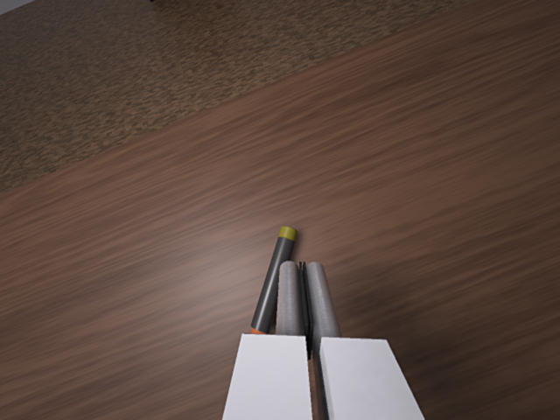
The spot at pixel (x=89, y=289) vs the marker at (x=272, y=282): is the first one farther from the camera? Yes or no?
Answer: yes
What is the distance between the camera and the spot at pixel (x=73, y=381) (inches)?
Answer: 7.9 in
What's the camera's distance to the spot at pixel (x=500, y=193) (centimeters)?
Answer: 20.2 cm
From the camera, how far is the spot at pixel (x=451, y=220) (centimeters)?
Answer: 20.1 cm
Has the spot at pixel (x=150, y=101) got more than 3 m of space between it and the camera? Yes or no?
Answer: no
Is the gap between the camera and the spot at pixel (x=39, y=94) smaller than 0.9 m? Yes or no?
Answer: no
